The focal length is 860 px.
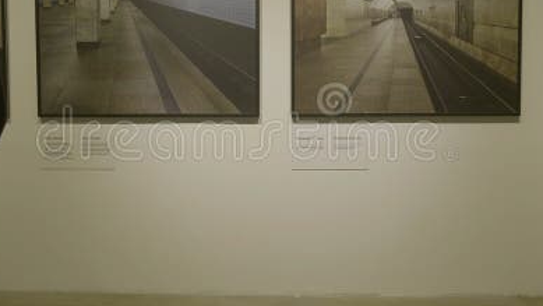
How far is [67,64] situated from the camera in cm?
452

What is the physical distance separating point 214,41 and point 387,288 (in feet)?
5.30

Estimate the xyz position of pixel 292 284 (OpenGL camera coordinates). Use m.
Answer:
(0.11, -0.71, -4.68)

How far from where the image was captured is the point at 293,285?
184 inches

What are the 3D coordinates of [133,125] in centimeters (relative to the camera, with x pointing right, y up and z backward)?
(-75, 15, -460)

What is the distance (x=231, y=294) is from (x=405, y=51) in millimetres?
1601

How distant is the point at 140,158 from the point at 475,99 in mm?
1806

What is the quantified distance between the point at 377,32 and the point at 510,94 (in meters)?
0.76

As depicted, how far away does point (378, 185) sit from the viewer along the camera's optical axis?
4618 millimetres

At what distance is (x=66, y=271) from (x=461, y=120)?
2286 mm

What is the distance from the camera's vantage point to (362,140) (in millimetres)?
4583

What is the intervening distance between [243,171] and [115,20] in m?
1.05

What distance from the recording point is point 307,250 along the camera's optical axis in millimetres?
4656

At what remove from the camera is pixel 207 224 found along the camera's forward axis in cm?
466

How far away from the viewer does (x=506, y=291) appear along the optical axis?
4.66 metres

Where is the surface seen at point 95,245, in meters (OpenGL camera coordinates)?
(-0.96, -0.50, -4.68)

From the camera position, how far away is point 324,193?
4.62m

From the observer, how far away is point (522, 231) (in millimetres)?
4626
